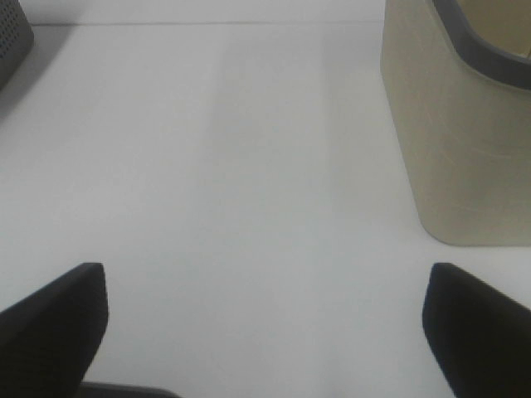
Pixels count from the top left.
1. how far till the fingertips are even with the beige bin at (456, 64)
19.6 cm
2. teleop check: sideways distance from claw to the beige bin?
Right: 13.6 cm
